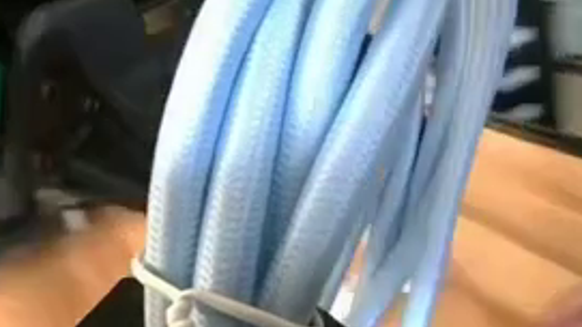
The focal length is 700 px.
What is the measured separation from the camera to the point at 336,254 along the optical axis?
0.275 feet

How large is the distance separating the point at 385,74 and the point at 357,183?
0.013 meters

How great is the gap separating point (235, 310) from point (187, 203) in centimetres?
1.4

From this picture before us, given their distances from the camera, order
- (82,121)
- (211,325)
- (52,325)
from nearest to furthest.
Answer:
(211,325)
(82,121)
(52,325)

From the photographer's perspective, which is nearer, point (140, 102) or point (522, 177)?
point (140, 102)

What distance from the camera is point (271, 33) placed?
3.28 inches

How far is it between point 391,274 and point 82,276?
0.465 metres

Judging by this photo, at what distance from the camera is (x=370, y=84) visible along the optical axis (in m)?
0.085

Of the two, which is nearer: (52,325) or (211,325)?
(211,325)

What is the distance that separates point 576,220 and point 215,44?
0.443 metres

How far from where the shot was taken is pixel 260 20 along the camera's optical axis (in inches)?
3.31

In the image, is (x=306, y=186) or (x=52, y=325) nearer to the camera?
(x=306, y=186)

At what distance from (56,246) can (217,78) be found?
0.574 m

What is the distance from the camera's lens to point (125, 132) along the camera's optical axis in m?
0.204

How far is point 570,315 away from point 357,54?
1.172ft

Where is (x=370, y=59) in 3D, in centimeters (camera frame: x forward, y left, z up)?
(8.6, -0.9, 1.2)

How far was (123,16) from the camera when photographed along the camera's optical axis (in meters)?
0.191

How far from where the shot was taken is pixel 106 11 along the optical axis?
0.186 m

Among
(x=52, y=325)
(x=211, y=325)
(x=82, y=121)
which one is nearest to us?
(x=211, y=325)

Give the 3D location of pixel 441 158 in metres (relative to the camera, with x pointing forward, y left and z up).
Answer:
(0.128, -0.025, 0.001)

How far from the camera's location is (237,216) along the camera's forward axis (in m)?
0.081

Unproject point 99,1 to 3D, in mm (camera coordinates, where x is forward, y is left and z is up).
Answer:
(183, 51, 44)

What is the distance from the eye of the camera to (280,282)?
83 millimetres
